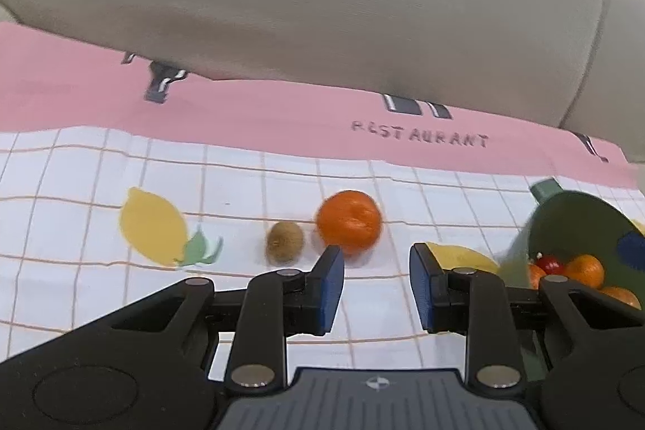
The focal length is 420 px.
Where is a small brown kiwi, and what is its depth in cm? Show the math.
Pixel: (286, 236)
Edge pixels: (266, 242), (303, 242)
Span in pixels = 303 - 266 = 37 px
Actual span ≈ 2.6 cm
Distance = focal length * actual span / span in pixels = 420 * 2.6 / 37 = 29.5 cm
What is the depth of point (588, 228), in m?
0.351
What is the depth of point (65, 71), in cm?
32.0
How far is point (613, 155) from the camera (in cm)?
59.0
